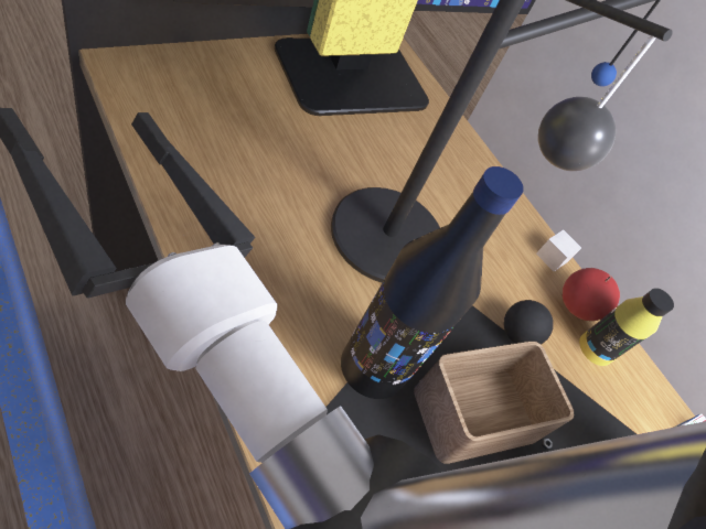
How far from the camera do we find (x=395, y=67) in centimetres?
95.5

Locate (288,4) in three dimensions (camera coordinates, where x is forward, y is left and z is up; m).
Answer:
(0.772, 0.085, 0.343)

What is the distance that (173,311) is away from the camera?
0.311 meters

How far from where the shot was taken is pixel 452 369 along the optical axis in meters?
0.622

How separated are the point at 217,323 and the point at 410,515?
137mm

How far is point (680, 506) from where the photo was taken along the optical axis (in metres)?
0.177

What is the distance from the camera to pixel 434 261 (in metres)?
0.457

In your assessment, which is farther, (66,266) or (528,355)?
(528,355)

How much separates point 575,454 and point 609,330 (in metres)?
0.511

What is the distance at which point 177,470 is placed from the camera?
109.9cm

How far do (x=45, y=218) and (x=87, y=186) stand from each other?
30.22 inches

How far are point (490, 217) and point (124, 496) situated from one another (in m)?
0.930

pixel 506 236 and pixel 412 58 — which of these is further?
pixel 412 58

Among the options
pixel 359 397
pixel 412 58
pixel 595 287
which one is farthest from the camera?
pixel 412 58

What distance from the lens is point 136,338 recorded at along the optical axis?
1.222 m

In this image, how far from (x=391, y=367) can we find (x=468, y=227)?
0.188 meters

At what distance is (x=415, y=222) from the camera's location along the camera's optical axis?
0.764m

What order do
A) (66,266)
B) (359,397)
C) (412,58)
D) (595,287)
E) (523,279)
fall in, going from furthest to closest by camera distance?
(412,58)
(523,279)
(595,287)
(359,397)
(66,266)

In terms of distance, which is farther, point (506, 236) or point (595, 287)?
point (506, 236)

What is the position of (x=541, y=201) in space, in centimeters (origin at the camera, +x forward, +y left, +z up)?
(130.9, -42.1, 14.2)

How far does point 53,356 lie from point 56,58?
90.5 cm

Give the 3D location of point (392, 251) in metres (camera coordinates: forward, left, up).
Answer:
(0.724, -0.048, 0.016)

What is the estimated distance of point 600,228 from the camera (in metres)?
1.192
